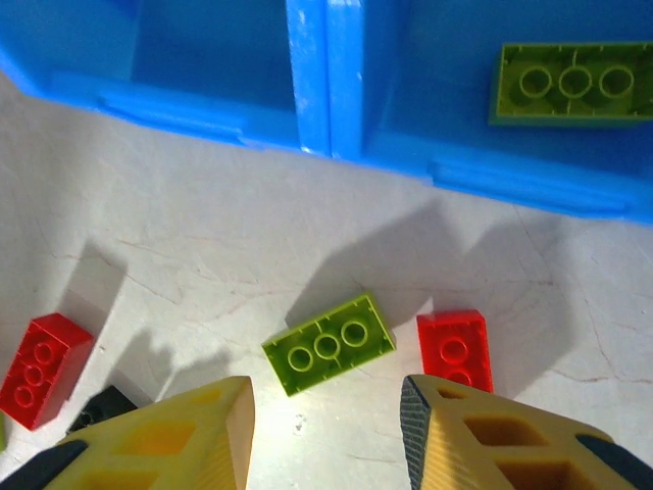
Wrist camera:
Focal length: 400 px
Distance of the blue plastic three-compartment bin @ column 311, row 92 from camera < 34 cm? Yep
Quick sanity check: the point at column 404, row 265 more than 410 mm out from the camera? Nope
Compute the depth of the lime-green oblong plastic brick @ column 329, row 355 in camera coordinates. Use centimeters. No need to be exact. 21 cm
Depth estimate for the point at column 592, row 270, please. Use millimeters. 200 mm
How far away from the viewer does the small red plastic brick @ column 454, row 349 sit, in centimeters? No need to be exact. 20 cm
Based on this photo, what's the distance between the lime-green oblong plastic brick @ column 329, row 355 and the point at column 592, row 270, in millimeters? 140 mm
